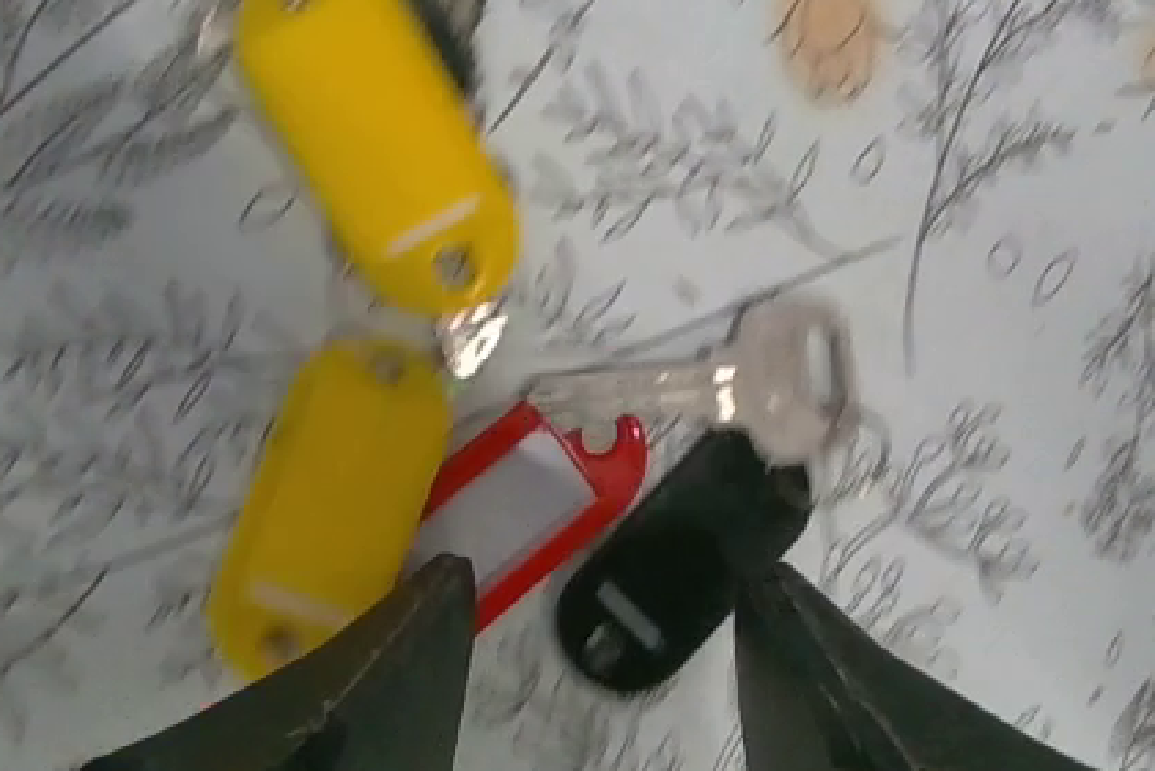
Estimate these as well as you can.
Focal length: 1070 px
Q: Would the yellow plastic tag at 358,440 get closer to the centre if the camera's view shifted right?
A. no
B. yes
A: A. no
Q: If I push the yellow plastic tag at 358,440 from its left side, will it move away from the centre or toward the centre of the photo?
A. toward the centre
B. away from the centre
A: A. toward the centre
